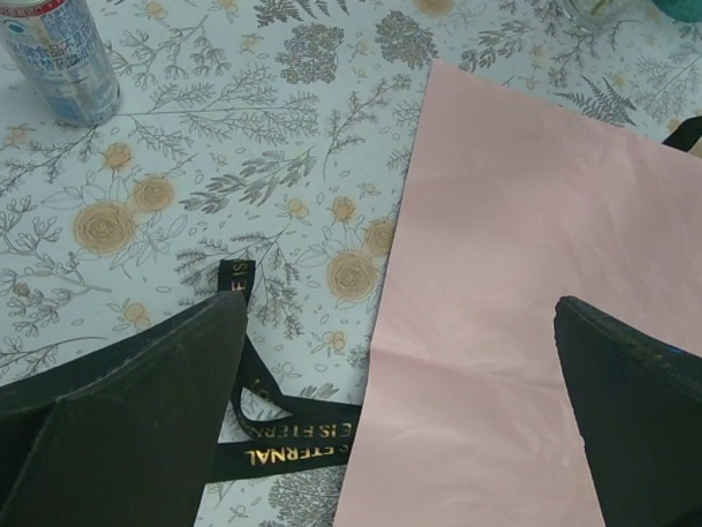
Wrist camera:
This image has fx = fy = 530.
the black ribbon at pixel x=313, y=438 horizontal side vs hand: left
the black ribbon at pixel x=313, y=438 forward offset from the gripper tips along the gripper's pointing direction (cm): 4.6
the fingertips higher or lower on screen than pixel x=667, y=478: higher
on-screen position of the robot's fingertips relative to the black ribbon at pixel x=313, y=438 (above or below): above
